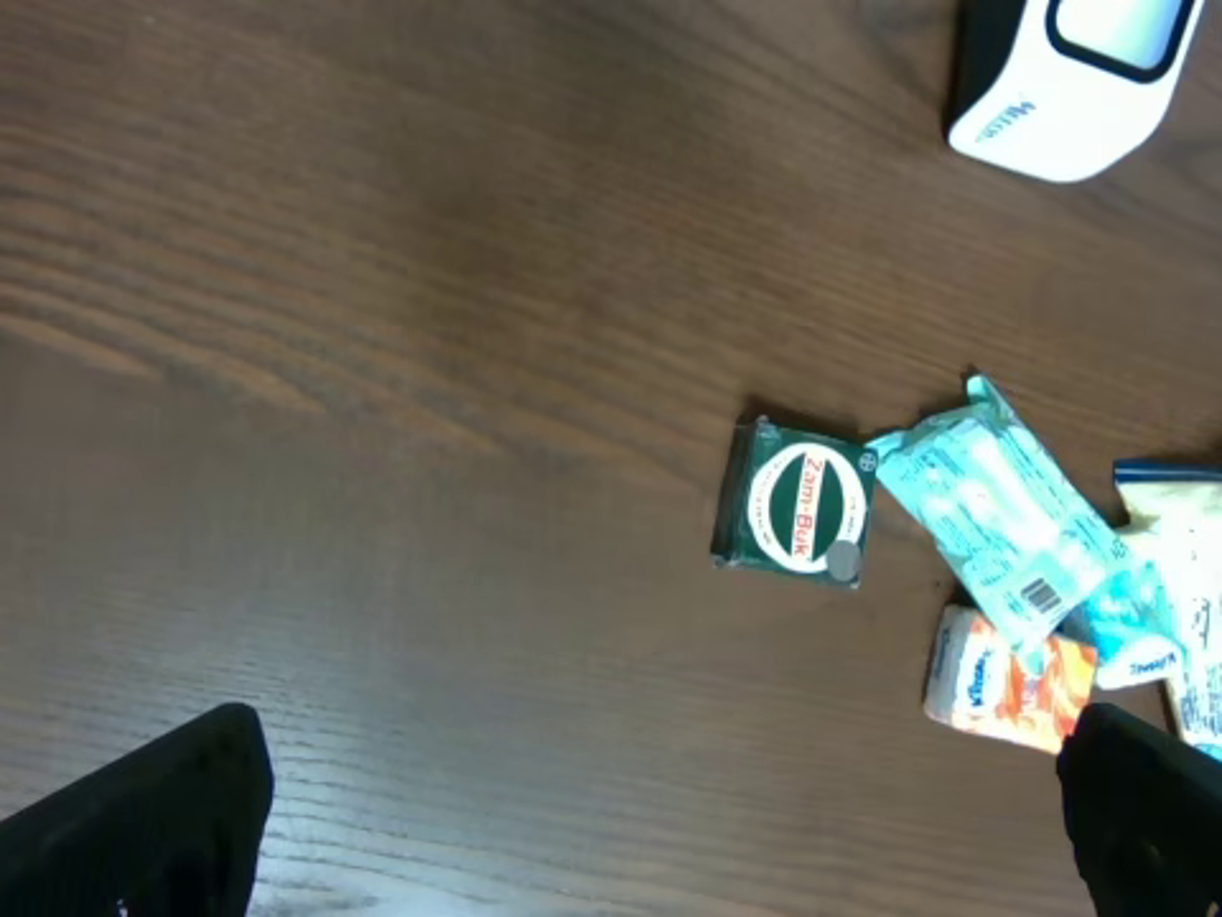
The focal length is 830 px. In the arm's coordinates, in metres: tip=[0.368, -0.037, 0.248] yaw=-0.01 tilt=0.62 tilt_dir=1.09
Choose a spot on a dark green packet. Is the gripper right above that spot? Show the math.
Dark green packet: at (795, 495)
Spot straight below the gripper: (461, 590)
Error right in the picture ≈ 0.137 m
Error up in the picture ≈ 0.041 m
Picture right, in the arm's axes = (cos(yaw), sin(yaw)) = (cos(-0.01), sin(-0.01)) = (1.000, -0.010)
Picture up, in the arm's axes = (-sin(yaw), cos(yaw)) = (0.010, 1.000)
Move = error right × picture right + error up × picture up = 0.137 × (1.000, -0.010) + 0.041 × (0.010, 1.000) = (0.137, 0.040) m
Target = tip + move = (0.368, -0.037) + (0.137, 0.040) = (0.505, 0.003) m
Length of the move = √(0.137² + 0.040²) = 0.143 m
Lined up (within 0.02 m)? 0.143 ≥ 0.02, so no
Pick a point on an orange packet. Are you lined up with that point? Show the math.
Orange packet: at (1004, 704)
Spot straight below the gripper: (461, 590)
Error right in the picture ≈ 0.243 m
Error up in the picture ≈ -0.053 m
Picture right, in the arm's axes = (cos(yaw), sin(yaw)) = (cos(-0.01), sin(-0.01)) = (1.000, -0.010)
Picture up, in the arm's axes = (-sin(yaw), cos(yaw)) = (0.010, 1.000)
Move = error right × picture right + error up × picture up = 0.243 × (1.000, -0.010) + (-0.053) × (0.010, 1.000) = (0.242, -0.055) m
Target = tip + move = (0.368, -0.037) + (0.242, -0.055) = (0.610, -0.092) m
Length of the move = √(0.242² + (-0.055)²) = 0.248 m
Lined up (within 0.02 m)? 0.248 ≥ 0.02, so no
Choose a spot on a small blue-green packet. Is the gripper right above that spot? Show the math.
Small blue-green packet: at (1034, 551)
Spot straight below the gripper: (461, 590)
Error right in the picture ≈ 0.249 m
Error up in the picture ≈ 0.017 m
Picture right, in the arm's axes = (cos(yaw), sin(yaw)) = (cos(-0.01), sin(-0.01)) = (1.000, -0.010)
Picture up, in the arm's axes = (-sin(yaw), cos(yaw)) = (0.010, 1.000)
Move = error right × picture right + error up × picture up = 0.249 × (1.000, -0.010) + 0.017 × (0.010, 1.000) = (0.249, 0.015) m
Target = tip + move = (0.368, -0.037) + (0.249, 0.015) = (0.617, -0.022) m
Length of the move = √(0.249² + 0.015²) = 0.249 m
Lined up (within 0.02 m)? 0.249 ≥ 0.02, so no
